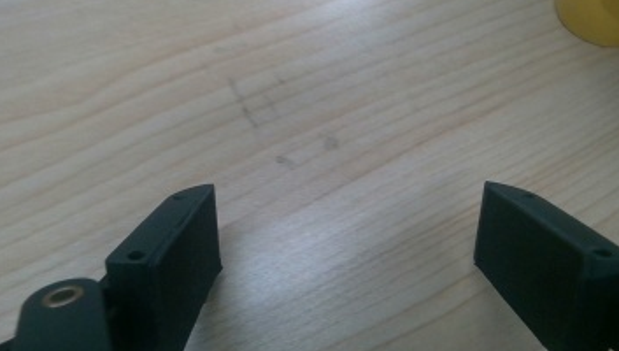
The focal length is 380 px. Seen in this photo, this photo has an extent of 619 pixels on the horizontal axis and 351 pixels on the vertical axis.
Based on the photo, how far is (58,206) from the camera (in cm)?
11.7

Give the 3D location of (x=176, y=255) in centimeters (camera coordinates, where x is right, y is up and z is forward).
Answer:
(-2.5, -1.5, 7.0)

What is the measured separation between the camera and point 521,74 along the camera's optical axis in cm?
14.4

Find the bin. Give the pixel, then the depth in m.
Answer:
[612,4], 0.143 m

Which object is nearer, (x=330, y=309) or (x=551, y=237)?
(x=551, y=237)

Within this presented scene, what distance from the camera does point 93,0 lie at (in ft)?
0.510

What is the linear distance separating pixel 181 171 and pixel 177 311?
6.0cm

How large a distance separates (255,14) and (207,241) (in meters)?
0.104

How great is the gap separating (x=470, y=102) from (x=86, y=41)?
0.478 feet

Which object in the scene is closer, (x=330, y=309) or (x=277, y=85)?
(x=330, y=309)

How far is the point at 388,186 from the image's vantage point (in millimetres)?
124

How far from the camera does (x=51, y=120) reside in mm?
130

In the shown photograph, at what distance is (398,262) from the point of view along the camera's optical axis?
11.3 cm

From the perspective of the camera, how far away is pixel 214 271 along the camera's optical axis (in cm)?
10.7

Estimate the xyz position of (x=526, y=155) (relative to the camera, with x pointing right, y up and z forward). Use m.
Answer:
(0.074, 0.007, 0.129)

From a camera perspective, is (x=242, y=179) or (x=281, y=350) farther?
(x=242, y=179)

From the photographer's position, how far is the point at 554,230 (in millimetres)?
72

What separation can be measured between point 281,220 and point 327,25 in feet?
0.268
